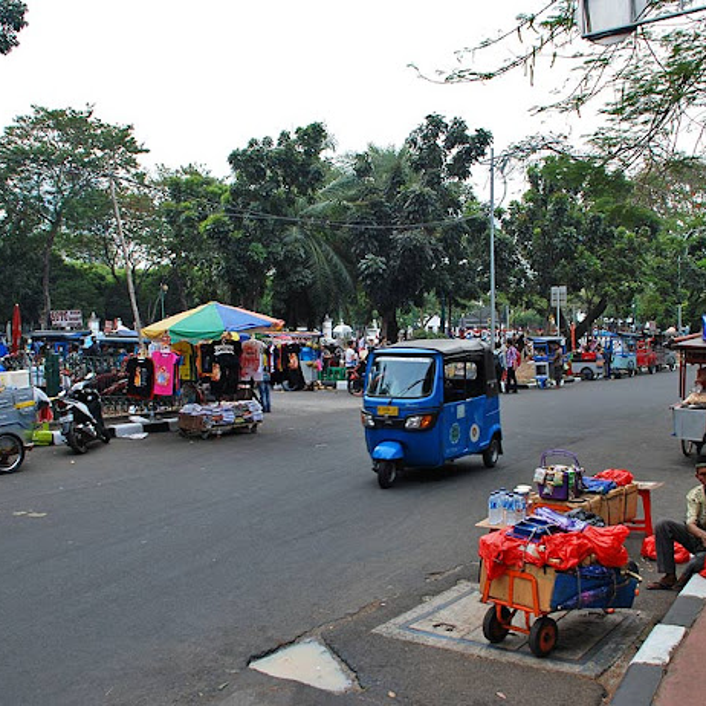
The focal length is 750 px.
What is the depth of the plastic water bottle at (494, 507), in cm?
647.3
